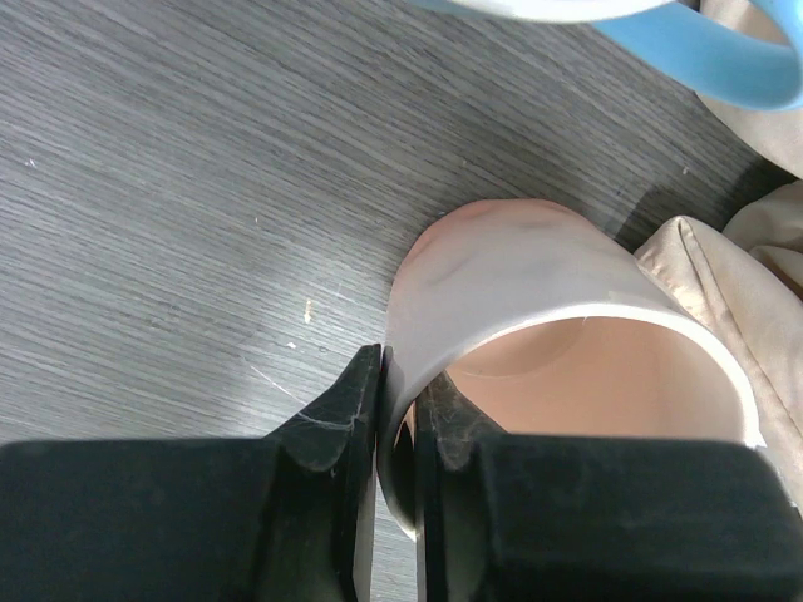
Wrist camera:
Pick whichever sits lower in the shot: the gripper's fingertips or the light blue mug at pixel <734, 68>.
the gripper's fingertips
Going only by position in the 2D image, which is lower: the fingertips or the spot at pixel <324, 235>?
the fingertips
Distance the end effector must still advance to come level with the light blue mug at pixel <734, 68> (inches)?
0.5 inches
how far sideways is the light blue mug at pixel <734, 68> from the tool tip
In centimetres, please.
6.6 centimetres right
